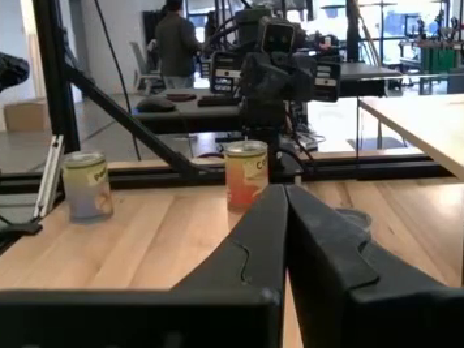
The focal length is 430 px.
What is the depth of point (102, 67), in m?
4.795
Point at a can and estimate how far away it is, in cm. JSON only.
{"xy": [246, 157], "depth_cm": 59.1}
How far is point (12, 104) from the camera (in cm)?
462.9
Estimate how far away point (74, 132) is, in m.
0.767
